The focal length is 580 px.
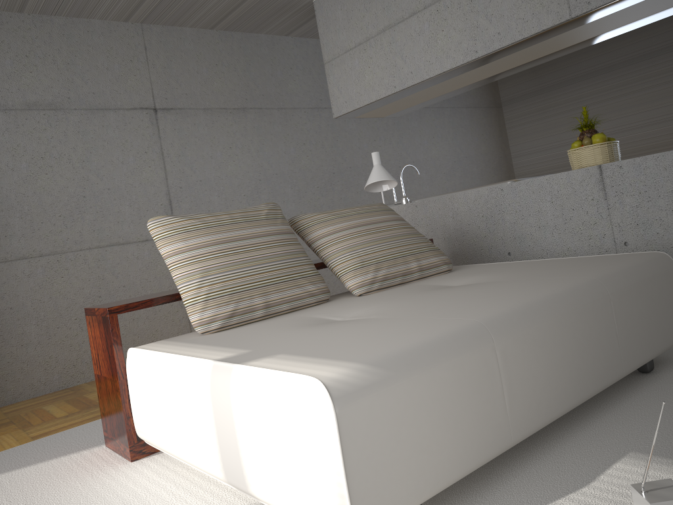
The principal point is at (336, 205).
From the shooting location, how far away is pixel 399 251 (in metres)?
3.35

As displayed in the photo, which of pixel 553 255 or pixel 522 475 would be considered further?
pixel 553 255

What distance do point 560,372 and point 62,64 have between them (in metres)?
4.71

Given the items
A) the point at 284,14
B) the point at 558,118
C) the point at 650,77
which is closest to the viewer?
the point at 284,14

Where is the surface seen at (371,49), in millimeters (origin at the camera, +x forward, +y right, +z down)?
(5148, 312, -1385)

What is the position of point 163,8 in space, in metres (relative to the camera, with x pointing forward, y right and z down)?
(5.29, -1.58, -1.80)

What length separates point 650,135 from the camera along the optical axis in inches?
287

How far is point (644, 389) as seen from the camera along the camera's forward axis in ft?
8.10

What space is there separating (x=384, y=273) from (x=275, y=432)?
1622 mm

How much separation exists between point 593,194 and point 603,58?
473 centimetres

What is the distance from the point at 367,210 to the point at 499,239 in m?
1.25

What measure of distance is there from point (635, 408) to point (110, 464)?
7.54ft

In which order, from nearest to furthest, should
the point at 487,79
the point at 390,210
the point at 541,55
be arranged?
1. the point at 390,210
2. the point at 541,55
3. the point at 487,79

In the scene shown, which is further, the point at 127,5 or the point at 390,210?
the point at 127,5

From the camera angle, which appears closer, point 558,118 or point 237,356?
point 237,356

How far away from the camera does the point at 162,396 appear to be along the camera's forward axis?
2335 millimetres

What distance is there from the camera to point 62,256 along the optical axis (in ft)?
15.8

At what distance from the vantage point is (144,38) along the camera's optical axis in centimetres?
554

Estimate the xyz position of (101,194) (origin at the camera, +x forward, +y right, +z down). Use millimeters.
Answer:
(5091, -2059, -97)

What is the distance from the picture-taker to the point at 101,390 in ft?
9.60

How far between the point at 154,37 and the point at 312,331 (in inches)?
168

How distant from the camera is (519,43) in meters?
4.08

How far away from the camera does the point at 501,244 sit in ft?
14.1
